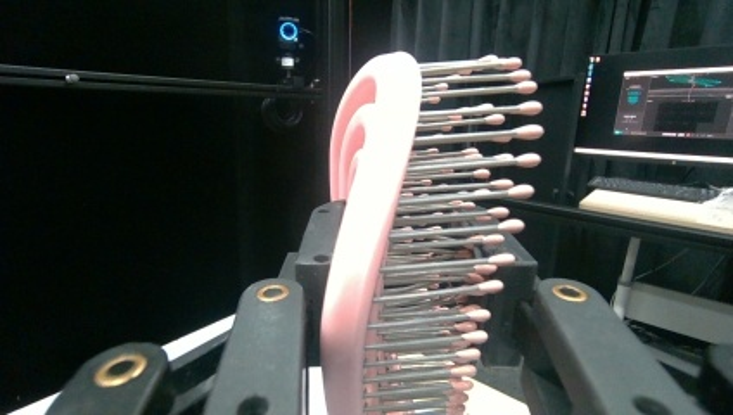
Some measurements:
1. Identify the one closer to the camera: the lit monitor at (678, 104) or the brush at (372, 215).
The brush is closer to the camera.
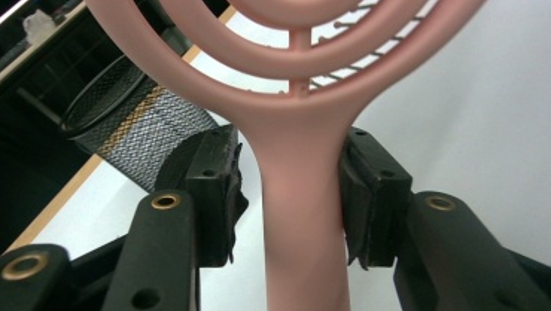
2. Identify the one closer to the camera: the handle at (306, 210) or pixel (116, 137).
The handle at (306, 210) is closer to the camera.
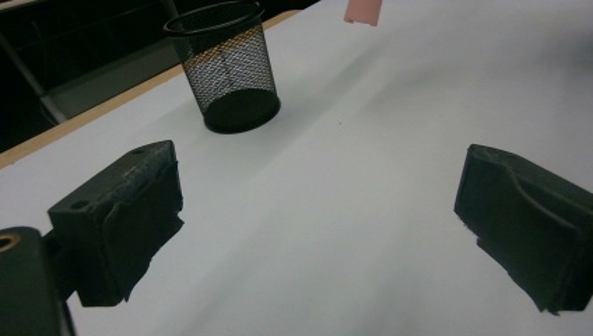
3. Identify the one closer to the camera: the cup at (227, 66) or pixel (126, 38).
The cup at (227, 66) is closer to the camera.
